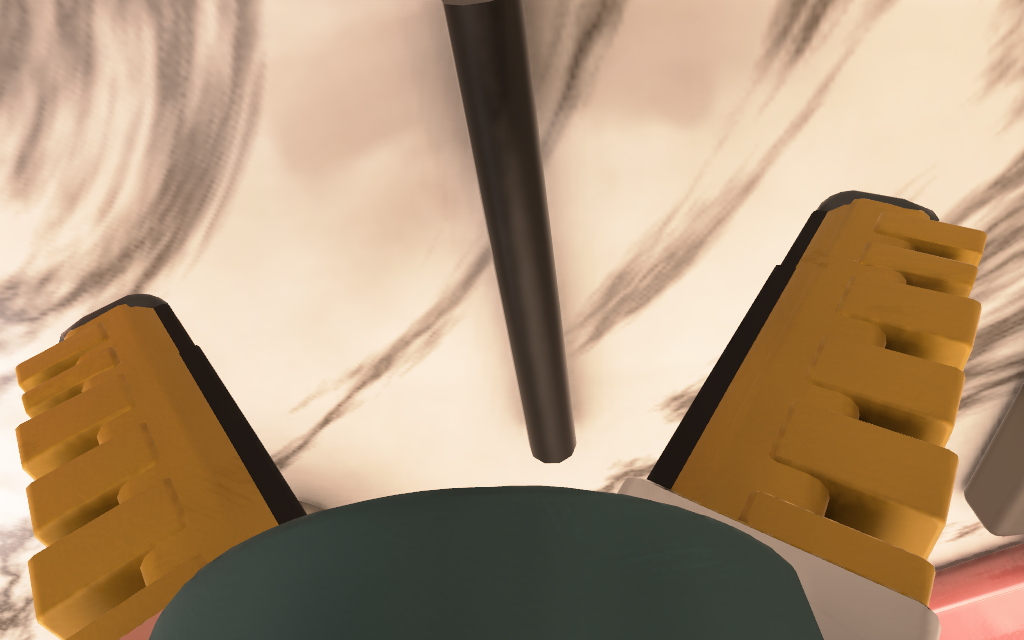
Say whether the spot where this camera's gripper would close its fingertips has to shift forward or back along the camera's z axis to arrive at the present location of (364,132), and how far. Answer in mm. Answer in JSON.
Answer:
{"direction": "forward", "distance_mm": 27}

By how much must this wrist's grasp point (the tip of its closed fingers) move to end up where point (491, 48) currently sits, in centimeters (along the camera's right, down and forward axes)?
(0.0, -5.1, 0.1)

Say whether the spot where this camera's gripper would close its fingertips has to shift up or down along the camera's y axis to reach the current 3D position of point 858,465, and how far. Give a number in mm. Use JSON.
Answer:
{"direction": "down", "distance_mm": 16}

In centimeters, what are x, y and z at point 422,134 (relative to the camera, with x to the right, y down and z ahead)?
(-2.1, -4.4, 14.7)

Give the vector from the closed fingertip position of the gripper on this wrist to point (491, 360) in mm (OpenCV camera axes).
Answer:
(-3, 14, 76)

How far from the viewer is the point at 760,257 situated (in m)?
0.17

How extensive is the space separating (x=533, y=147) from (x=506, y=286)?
38mm

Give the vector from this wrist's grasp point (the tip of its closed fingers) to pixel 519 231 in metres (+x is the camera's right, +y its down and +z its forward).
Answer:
(0.006, -0.019, 0.028)

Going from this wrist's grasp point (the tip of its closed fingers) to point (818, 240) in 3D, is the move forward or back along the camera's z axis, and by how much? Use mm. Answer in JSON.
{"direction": "back", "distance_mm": 24}

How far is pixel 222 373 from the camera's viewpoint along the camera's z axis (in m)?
0.19

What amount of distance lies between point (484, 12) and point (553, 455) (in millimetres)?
134

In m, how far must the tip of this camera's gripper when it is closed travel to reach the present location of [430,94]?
0.06

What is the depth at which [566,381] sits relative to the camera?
0.613ft

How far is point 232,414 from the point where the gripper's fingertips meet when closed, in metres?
0.05

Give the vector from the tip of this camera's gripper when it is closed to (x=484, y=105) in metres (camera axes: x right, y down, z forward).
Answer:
(-0.002, -0.042, 0.009)

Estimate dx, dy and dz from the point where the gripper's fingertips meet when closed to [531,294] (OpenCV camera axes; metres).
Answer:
(0.009, -0.005, 0.040)

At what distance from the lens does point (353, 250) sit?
16.7cm

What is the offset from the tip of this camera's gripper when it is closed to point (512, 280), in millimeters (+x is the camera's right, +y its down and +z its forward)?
(4, -8, 38)

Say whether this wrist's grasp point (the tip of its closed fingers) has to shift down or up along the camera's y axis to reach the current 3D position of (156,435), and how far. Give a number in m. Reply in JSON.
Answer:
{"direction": "down", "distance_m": 0.017}
